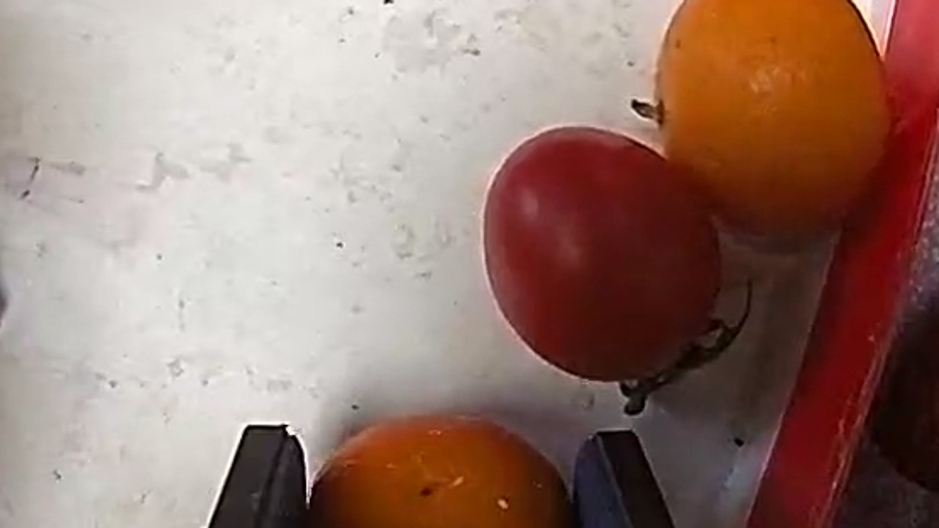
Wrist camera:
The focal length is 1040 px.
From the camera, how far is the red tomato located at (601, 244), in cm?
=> 12.1
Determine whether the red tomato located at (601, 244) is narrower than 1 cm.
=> No.
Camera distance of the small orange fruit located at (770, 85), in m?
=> 0.123
